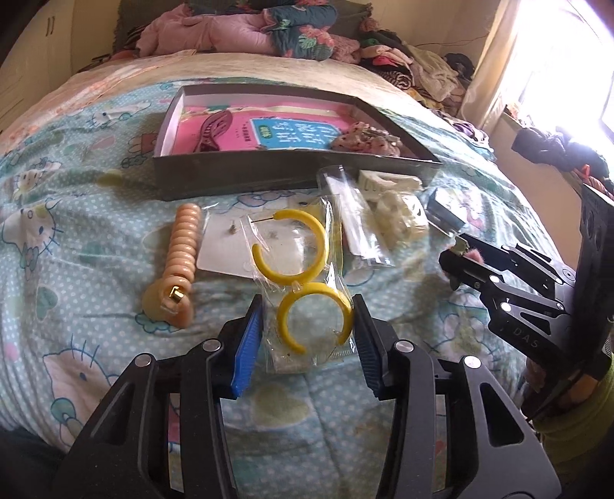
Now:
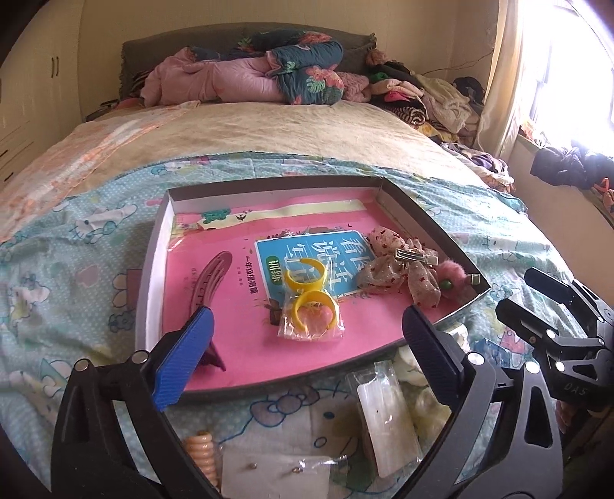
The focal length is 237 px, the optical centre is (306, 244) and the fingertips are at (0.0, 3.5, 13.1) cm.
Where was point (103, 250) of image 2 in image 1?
[120, 128]
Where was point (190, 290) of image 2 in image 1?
[196, 139]
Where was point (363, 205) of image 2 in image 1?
[339, 115]
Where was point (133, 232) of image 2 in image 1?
[147, 117]
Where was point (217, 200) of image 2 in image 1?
[221, 97]
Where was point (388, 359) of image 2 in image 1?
[352, 171]
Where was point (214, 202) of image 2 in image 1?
[218, 98]
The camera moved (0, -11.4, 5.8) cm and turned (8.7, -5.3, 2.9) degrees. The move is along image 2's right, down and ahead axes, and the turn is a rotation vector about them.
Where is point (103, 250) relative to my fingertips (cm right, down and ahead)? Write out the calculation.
In image 1: (120, 128)
Lens distortion: too large to triangulate
Depth by eye ≈ 19.7 cm
Right of the camera ≈ -23.2 cm
Down from the camera ≈ 0.7 cm
From the fingertips = (right, down, depth) − fingertips = (-23.2, 0.7, 19.7) − (0.0, 3.5, 13.1) = (-23.2, -2.8, 6.6) cm
Would closing now pinch that exact spot? no
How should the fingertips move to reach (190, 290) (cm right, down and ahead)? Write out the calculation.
In image 1: (196, 139)
Lens distortion: too large to triangulate
Depth by eye ≈ 18.8 cm
Right of the camera ≈ -10.2 cm
Down from the camera ≈ 4.0 cm
From the fingertips = (right, down, depth) − fingertips = (-10.2, 4.0, 18.8) − (0.0, 3.5, 13.1) = (-10.2, 0.5, 5.7) cm
Would closing now pinch that exact spot? no
